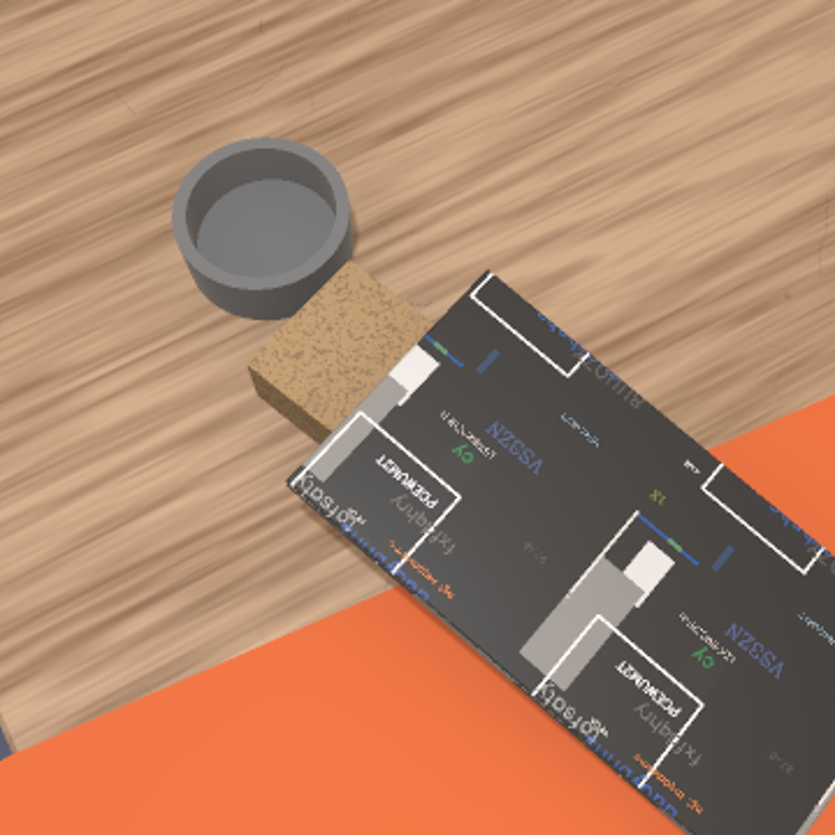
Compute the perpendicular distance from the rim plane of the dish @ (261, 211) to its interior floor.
1.8 centimetres
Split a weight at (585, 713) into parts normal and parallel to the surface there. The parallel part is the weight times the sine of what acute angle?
8°
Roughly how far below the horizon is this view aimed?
67°
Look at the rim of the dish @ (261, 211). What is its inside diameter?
4.8 centimetres
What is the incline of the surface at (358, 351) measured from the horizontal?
0°
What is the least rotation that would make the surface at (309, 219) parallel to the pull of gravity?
90°
